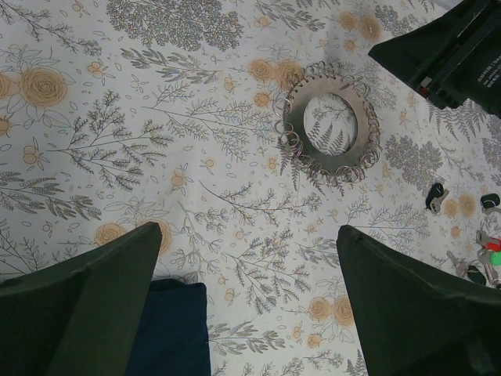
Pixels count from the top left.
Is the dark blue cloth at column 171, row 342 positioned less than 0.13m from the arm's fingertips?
no
